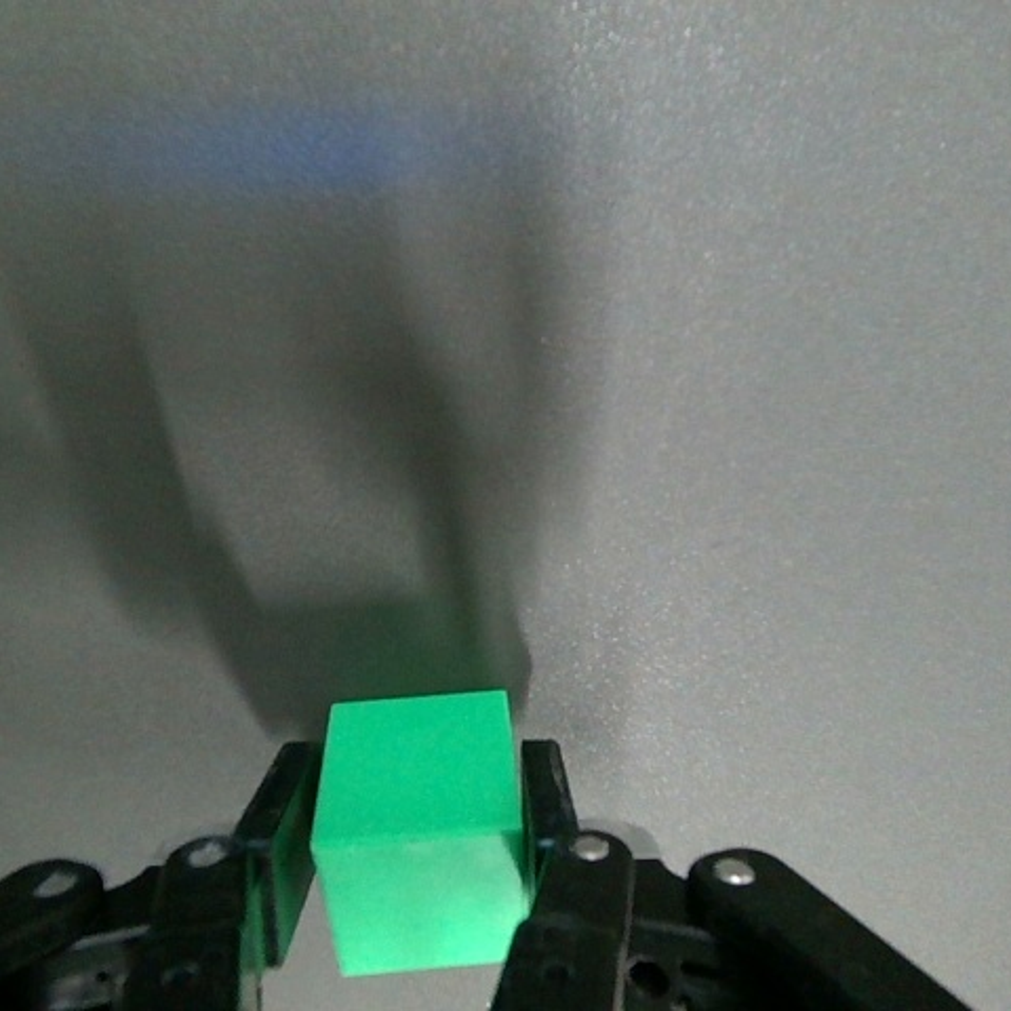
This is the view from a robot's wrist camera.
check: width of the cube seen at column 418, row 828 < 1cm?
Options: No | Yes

No

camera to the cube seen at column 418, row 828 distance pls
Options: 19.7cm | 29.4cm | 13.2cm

13.2cm

